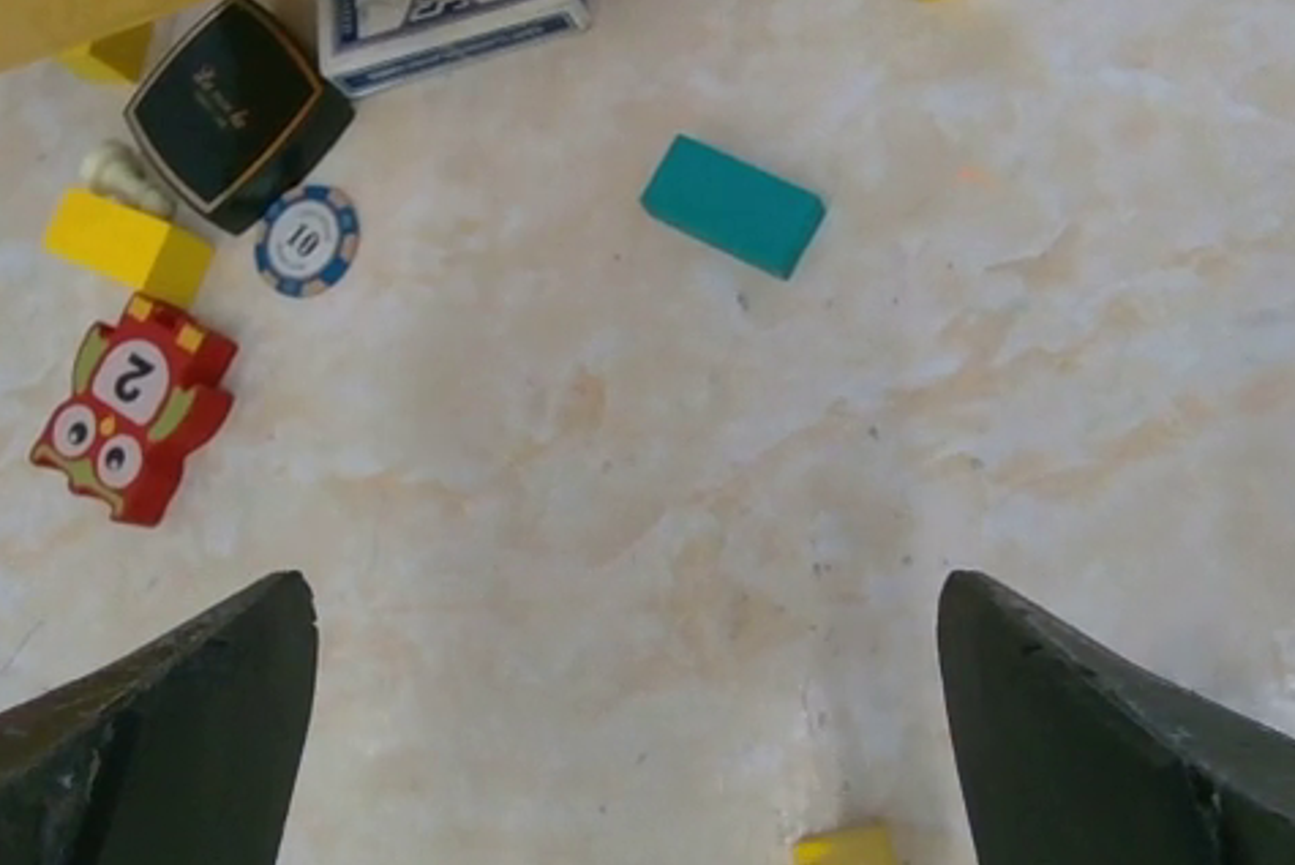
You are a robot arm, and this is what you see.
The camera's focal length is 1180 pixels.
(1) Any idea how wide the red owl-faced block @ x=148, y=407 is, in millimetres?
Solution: approximately 52 millimetres
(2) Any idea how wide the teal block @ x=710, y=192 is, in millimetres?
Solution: approximately 26 millimetres
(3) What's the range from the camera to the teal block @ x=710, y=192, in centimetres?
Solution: approximately 35.1 centimetres
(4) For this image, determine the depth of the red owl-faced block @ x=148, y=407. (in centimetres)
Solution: approximately 39.0 centimetres
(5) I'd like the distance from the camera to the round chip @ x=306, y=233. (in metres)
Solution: approximately 0.403 metres
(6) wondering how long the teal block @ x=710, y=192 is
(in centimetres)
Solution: approximately 5.1 centimetres
